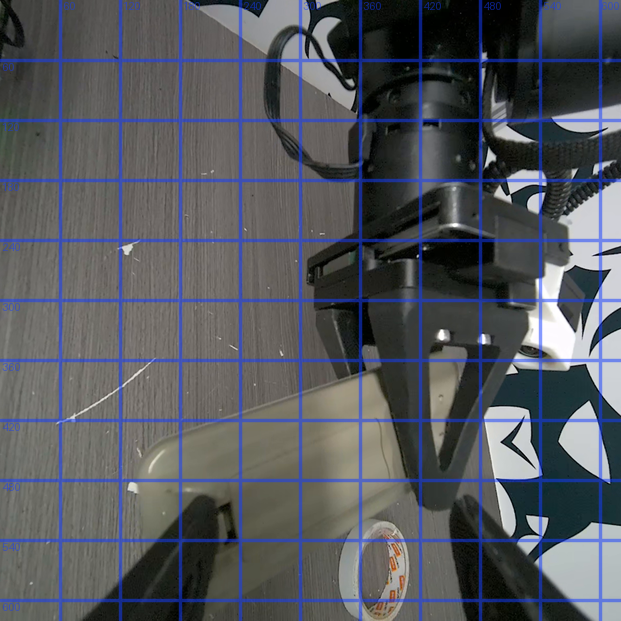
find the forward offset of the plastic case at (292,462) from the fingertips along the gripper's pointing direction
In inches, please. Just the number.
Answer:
0.7
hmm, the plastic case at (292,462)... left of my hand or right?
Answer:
left
